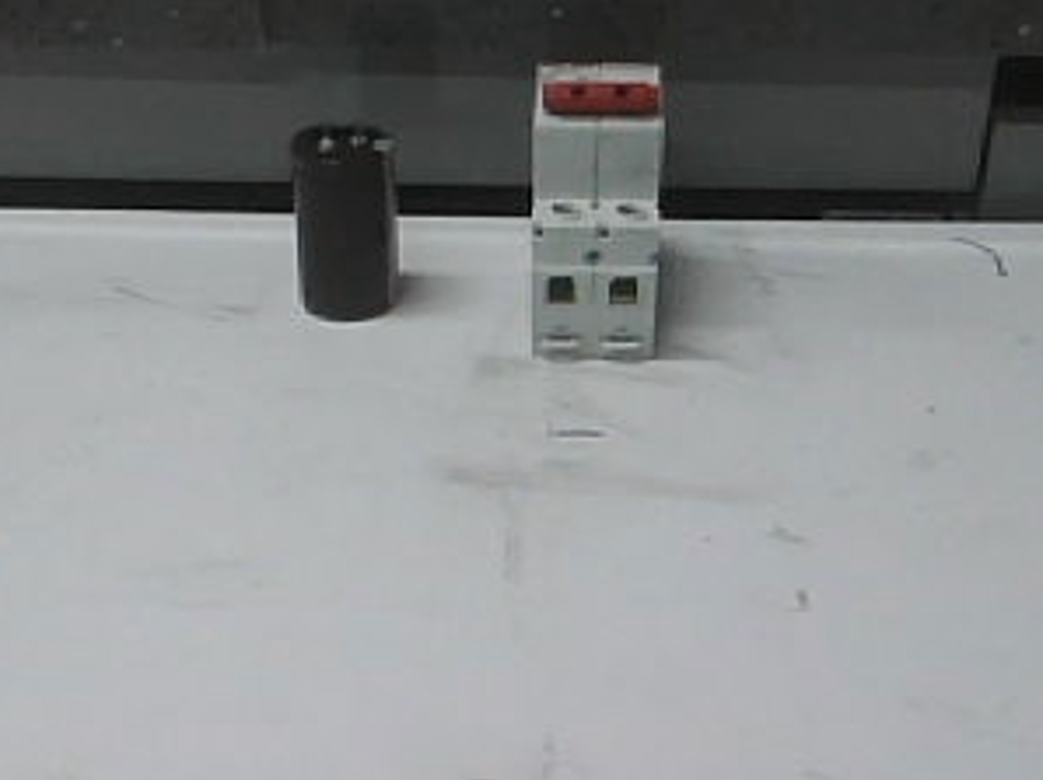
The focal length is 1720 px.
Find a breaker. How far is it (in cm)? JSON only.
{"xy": [593, 176], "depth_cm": 47.4}
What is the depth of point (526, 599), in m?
0.400
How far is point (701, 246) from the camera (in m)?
0.551
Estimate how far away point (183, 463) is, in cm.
45.2
